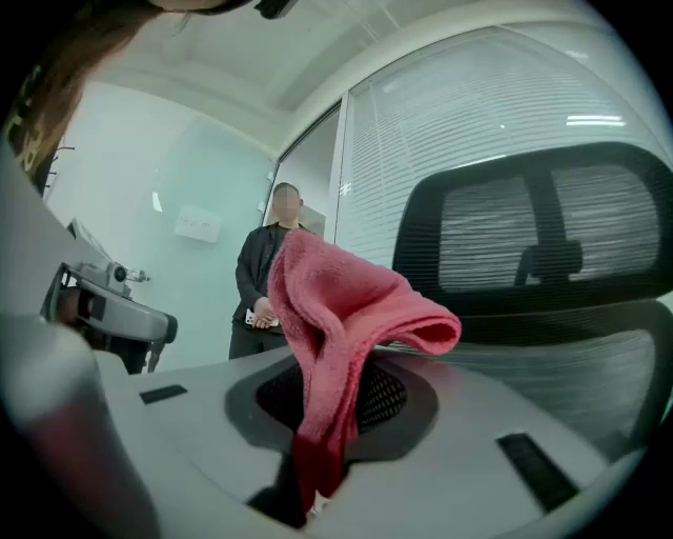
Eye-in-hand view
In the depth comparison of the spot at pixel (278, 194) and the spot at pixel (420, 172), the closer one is the spot at pixel (420, 172).
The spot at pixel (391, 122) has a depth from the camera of 484 millimeters.
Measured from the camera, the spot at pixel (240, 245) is 1088 millimeters away.
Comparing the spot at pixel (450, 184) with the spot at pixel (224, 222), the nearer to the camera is the spot at pixel (450, 184).
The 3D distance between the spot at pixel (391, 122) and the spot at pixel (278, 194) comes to 737 millimeters.
